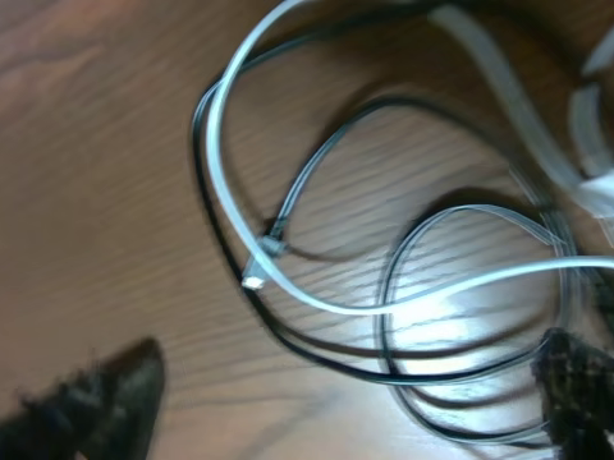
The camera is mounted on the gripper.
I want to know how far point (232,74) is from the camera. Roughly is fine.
16 centimeters
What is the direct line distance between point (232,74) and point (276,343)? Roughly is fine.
12 centimeters
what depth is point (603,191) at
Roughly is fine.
13 centimeters
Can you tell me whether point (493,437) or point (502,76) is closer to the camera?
point (502,76)
